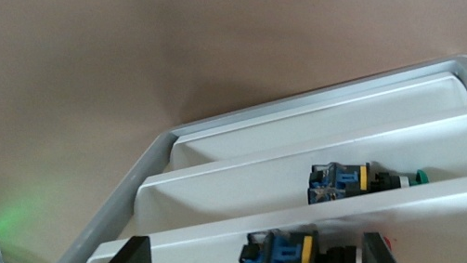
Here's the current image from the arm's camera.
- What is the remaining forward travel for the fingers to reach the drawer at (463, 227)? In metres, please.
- about 0.009 metres
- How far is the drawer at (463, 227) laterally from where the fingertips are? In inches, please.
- right by 3.9 inches
